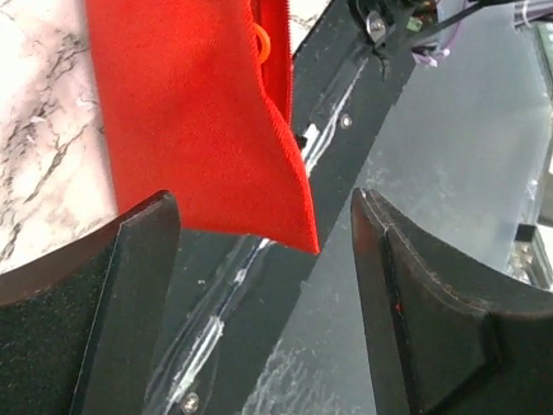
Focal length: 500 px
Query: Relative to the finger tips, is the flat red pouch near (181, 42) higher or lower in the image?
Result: Higher
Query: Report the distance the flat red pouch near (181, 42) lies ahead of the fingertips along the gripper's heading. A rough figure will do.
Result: About 8 centimeters
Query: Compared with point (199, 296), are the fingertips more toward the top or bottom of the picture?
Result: Top
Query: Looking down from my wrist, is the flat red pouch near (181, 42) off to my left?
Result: Yes
